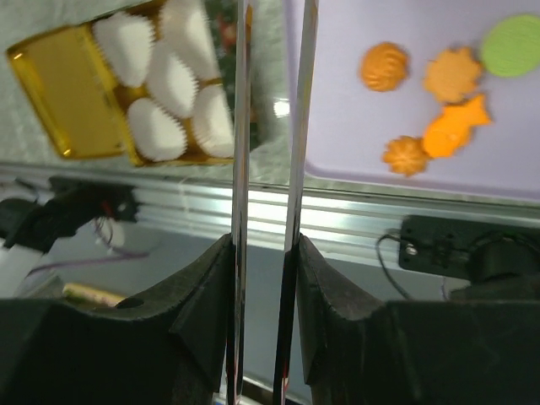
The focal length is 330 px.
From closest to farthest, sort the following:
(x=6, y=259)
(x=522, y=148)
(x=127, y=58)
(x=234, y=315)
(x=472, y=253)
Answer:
(x=234, y=315)
(x=522, y=148)
(x=472, y=253)
(x=127, y=58)
(x=6, y=259)

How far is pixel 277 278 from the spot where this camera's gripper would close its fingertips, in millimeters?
357

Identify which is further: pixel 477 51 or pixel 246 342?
pixel 246 342

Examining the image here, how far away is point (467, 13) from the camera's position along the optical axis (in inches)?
10.21

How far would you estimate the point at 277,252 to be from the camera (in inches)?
18.49

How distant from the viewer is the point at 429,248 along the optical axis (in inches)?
14.39

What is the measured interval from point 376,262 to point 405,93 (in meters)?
0.205

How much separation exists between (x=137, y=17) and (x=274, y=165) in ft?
0.712

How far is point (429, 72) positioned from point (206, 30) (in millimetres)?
213

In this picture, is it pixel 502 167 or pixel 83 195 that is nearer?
pixel 502 167

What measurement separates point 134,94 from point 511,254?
0.441 metres

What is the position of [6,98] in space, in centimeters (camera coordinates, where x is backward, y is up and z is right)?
(-55.3, 17.3, -45.6)

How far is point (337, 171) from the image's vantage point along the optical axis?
0.372 metres

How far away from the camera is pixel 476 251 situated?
0.334 metres

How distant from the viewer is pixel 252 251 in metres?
0.487

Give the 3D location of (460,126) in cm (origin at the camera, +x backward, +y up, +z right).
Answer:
(-28.9, 6.5, 16.1)

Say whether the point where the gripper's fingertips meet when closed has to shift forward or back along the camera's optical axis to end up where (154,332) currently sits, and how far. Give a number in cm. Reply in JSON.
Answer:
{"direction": "back", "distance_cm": 10.4}

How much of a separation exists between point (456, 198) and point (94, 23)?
42.7cm

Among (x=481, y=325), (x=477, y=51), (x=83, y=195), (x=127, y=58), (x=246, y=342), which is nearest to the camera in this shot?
(x=481, y=325)

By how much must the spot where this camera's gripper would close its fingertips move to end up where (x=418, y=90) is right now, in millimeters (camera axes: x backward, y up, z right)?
(-151, 119, 135)

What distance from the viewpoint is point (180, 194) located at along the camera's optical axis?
1.617 feet

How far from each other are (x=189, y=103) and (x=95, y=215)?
12.08 inches

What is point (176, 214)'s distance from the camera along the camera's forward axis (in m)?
0.518

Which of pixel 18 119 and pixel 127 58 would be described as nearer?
pixel 127 58

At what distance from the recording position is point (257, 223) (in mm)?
458

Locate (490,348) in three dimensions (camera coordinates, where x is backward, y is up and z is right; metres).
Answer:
(-0.031, -0.014, 0.020)

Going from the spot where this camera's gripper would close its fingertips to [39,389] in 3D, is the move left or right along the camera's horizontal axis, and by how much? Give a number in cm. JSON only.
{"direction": "left", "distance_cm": 1.6}
